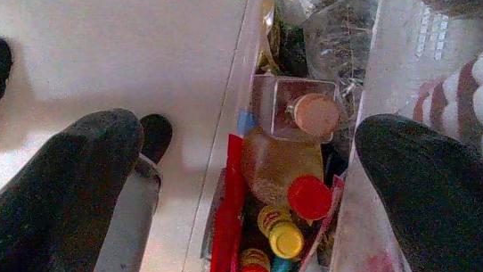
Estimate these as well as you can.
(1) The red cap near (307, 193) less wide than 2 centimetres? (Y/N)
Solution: N
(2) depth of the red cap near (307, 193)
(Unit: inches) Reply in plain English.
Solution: The red cap near (307, 193) sits 12.8 inches from the camera.
